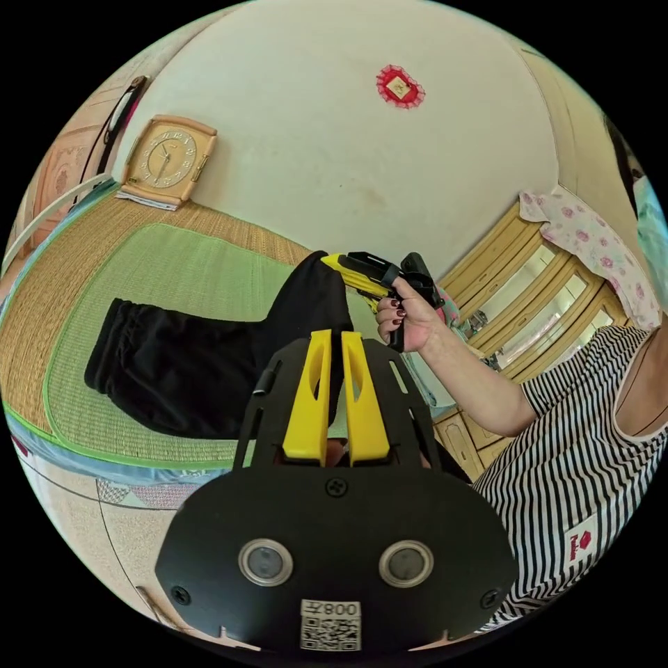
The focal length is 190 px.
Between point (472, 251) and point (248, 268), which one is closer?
point (248, 268)

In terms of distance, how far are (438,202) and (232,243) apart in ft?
5.134

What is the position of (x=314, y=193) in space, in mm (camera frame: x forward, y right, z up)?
(1027, -134, 928)

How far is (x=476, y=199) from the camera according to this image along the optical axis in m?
1.233

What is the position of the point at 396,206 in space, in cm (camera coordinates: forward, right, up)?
(122.5, 46.3, 101.0)

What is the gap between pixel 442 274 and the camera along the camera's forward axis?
2016 millimetres

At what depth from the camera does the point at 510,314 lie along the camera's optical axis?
1.587 metres

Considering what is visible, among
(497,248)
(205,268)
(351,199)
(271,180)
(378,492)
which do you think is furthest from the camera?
(497,248)

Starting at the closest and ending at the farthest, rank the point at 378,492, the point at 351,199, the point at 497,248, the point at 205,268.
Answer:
the point at 378,492, the point at 205,268, the point at 351,199, the point at 497,248

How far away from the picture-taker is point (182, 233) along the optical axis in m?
0.636

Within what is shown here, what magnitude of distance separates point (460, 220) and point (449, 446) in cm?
237.9

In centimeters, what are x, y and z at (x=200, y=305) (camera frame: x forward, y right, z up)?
(53.0, -42.9, 11.1)

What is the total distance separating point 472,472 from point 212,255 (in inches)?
113.91

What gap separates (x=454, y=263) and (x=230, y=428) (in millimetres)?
2471

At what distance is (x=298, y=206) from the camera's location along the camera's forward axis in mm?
1072

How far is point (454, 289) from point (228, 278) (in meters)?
2.213

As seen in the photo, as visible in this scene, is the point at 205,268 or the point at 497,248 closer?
the point at 205,268

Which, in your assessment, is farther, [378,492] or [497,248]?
[497,248]

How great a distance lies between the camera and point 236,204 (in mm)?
929

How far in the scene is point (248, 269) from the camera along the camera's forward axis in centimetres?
78.3

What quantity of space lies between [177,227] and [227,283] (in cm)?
44.4

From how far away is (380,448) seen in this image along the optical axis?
0.063 meters

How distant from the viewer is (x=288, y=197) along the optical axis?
3.288ft
